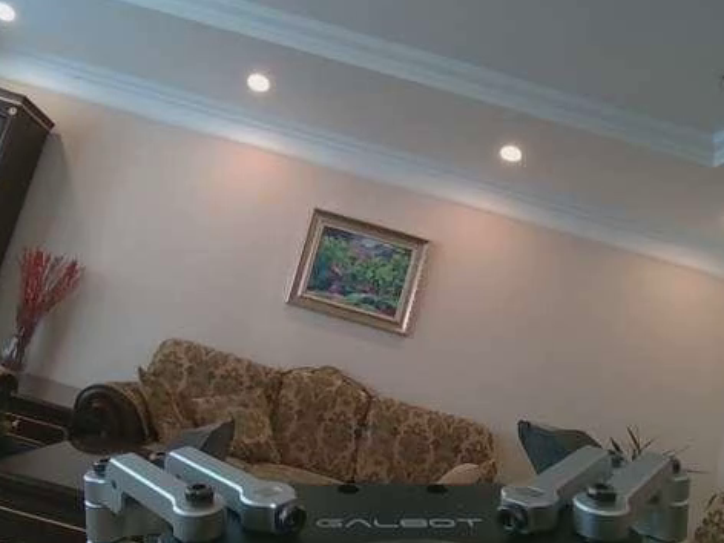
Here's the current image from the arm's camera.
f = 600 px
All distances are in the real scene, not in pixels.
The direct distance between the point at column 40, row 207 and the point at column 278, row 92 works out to 1.75 meters.
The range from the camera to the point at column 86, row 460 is 1.88 meters.
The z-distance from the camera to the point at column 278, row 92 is 3.75 meters.
